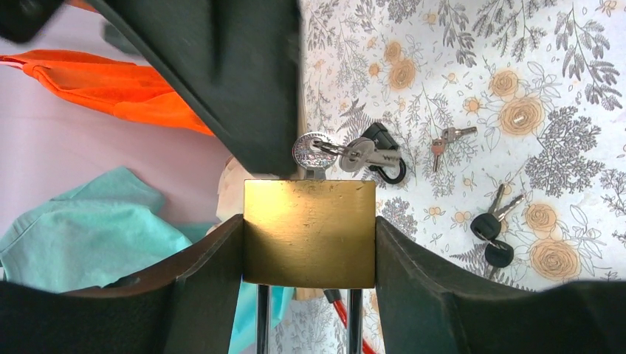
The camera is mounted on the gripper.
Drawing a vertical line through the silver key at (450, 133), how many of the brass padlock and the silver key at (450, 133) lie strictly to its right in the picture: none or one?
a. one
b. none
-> b.
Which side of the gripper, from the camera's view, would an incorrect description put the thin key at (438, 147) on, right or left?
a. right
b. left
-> b.
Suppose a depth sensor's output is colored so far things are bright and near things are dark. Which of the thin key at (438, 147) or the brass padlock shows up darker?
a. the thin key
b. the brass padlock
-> b.
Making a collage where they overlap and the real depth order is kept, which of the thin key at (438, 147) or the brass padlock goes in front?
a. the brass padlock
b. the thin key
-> a.
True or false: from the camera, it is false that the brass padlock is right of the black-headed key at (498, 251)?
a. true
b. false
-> a.
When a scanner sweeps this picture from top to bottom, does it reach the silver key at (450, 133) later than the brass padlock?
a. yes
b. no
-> b.
